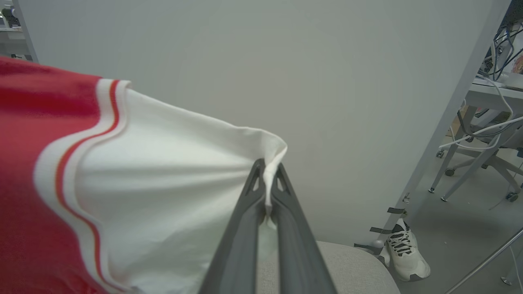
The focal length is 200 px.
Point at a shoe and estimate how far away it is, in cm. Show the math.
Position in the image: (411, 266)
Edge pixels: (392, 258), (417, 246)
Size in pixels = sqrt((417 - 392)**2 + (258 - 246)**2) = 28 px
Physical size ~ 10.6 cm
Depth = focal length * physical size / size in pixels = 200 * 10.6 / 28 = 75.7 cm
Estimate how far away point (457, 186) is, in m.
1.298
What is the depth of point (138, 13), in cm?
48.7
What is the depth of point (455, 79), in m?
0.430
